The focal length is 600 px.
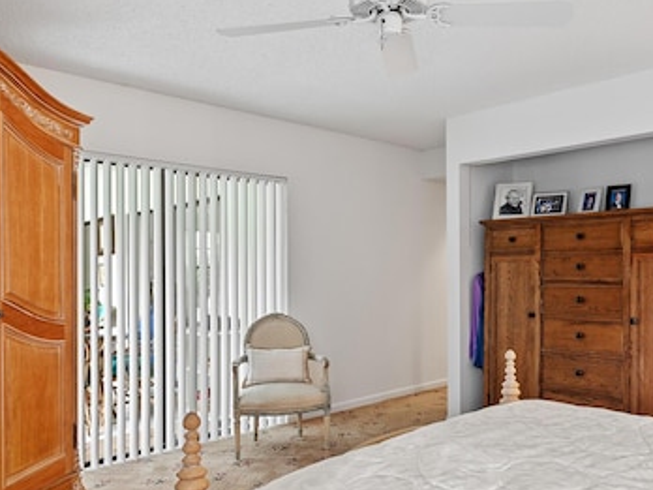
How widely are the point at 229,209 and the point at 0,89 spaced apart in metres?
2.10

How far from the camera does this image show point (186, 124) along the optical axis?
4.52 meters

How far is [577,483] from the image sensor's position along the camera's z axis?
1501 mm

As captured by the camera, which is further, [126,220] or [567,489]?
[126,220]

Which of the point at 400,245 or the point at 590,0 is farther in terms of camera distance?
the point at 400,245

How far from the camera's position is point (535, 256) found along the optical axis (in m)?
4.27

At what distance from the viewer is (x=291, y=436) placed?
4.55m

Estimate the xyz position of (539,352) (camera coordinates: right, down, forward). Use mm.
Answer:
(1562, 783, 4194)

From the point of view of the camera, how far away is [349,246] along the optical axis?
18.0 ft

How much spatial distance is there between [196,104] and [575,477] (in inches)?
150

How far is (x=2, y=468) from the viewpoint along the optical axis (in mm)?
2649

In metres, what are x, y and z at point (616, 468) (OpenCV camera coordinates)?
(0.83, 0.64, 1.61)

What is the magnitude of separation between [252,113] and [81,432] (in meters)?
2.59

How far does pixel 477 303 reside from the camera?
15.8 ft

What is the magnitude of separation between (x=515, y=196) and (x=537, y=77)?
126 cm

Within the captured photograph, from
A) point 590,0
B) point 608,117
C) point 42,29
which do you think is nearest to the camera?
point 590,0

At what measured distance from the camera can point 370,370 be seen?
18.3 feet

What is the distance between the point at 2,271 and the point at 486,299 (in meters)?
3.27

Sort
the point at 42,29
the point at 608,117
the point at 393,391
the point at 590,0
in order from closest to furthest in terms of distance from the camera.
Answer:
the point at 590,0 → the point at 42,29 → the point at 608,117 → the point at 393,391

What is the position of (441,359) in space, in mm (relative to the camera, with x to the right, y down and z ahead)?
(1263, 1242, 6320)

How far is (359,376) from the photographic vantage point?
5481mm

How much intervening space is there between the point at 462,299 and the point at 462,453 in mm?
3105
